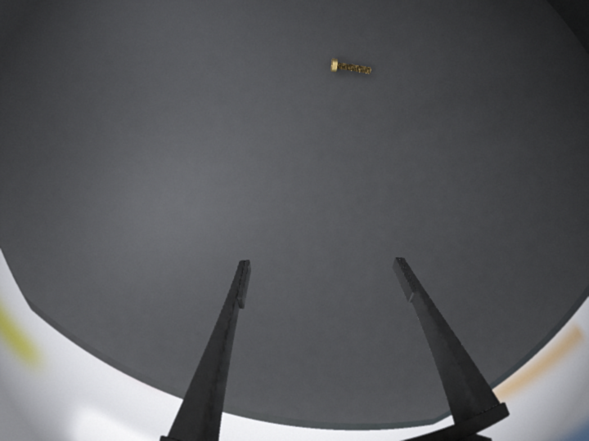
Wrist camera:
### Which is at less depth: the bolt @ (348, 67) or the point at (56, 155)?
The bolt @ (348, 67).

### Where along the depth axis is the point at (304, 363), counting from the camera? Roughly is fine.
0.37 m.

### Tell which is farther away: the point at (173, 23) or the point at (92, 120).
The point at (92, 120).

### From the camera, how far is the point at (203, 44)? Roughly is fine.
0.17 m.

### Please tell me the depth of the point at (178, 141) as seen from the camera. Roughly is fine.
0.21 m.

